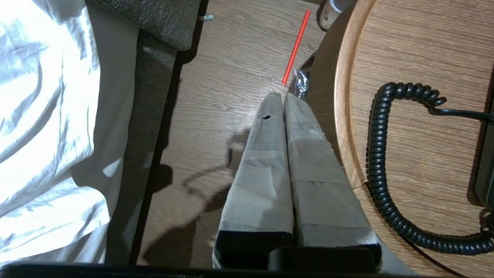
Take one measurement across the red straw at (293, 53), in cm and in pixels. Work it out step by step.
Real size: about 24.1 cm
Edge pixels: (283, 84), (309, 10)
Size in pixels = sqrt((309 - 283)^2 + (84 - 10)^2) = 78 px
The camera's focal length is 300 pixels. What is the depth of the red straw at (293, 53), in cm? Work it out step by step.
Depth = focal length * real size / size in pixels = 300 * 24.1 / 78 = 92.7 cm
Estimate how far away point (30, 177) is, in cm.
30.7
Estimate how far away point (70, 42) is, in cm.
30.4
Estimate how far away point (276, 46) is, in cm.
90.4
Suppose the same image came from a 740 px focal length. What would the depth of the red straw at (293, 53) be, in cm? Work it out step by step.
Depth = focal length * real size / size in pixels = 740 * 24.1 / 78 = 228.6 cm
